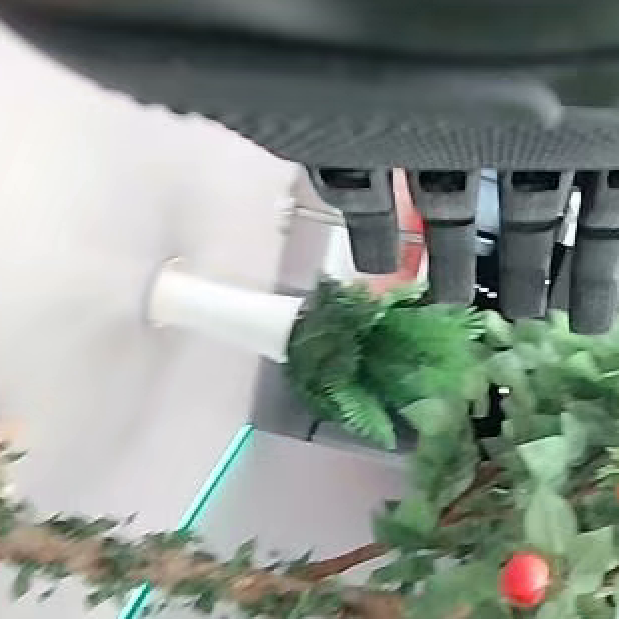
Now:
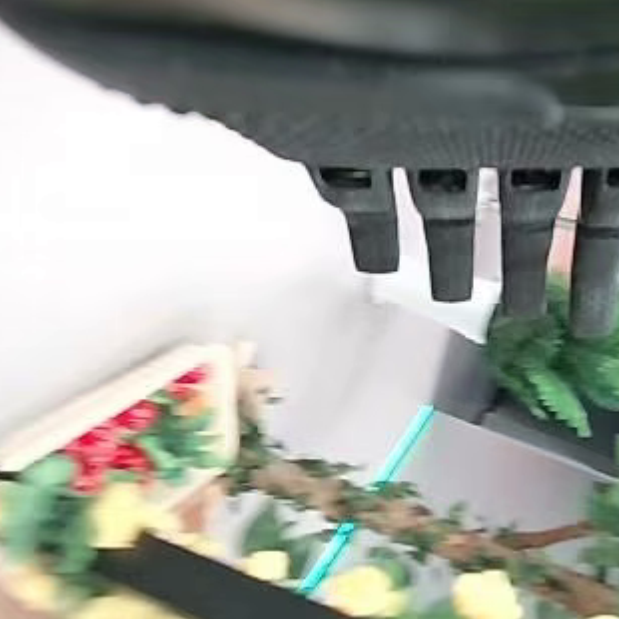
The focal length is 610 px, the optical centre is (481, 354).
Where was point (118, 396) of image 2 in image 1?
out of view
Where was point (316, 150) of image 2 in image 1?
on the gripper
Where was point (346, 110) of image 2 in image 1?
on the gripper
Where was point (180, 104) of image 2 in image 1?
on the gripper
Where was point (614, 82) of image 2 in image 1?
on the gripper
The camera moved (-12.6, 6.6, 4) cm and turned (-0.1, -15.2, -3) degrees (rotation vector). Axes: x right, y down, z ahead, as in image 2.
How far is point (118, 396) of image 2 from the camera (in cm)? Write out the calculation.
In image 1: out of view, so can't triangulate
Estimated depth ≈ 100.5 cm
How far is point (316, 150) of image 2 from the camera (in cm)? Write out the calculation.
In image 1: it moves with the camera, so can't triangulate
Estimated depth ≈ 7.3 cm
